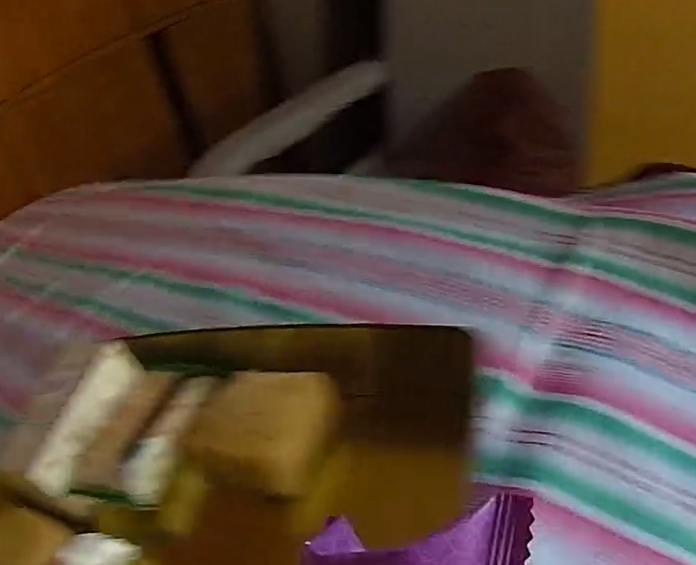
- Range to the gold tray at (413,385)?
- Roughly 30.0 centimeters from the viewpoint.
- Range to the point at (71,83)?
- Roughly 99.7 centimeters from the viewpoint.
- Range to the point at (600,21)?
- Roughly 74.2 centimeters from the viewpoint.
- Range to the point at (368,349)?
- Roughly 29.8 centimeters from the viewpoint.
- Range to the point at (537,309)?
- Roughly 35.7 centimeters from the viewpoint.
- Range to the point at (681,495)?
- Roughly 23.1 centimeters from the viewpoint.
